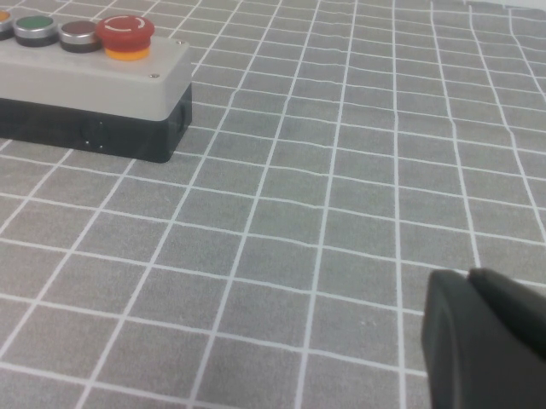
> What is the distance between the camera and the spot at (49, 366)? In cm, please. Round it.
about 25 cm
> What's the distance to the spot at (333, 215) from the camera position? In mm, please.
about 350 mm
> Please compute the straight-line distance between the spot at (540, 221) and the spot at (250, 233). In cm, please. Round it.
about 20 cm
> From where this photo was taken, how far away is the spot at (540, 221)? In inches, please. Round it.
about 14 in
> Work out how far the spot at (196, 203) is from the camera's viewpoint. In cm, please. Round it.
about 35 cm
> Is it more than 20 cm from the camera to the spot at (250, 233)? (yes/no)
yes
